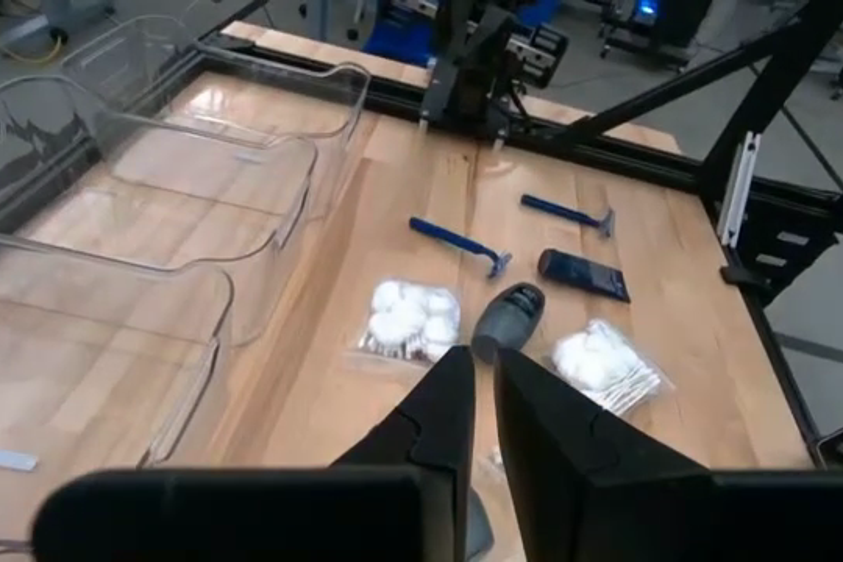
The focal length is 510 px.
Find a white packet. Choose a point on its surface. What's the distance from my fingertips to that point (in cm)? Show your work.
Where the fingertips would meet: pixel (486, 373), depth ≈ 11.0 cm
White packet: pixel (412, 325), depth ≈ 42.2 cm
Ahead = object depth − fingertip depth = 42.2 − 11.0 = 31.2 cm
Right of the fingertips ≈ -3.2 cm
Down from the fingertips ≈ 1.4 cm
Distance = √(ahead² + right² + down²) = √(31.2² + (-3.2)² + 1.4²) = 31.4 cm
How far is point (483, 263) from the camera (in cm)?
52.9
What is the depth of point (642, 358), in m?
0.45
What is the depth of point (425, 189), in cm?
59.8
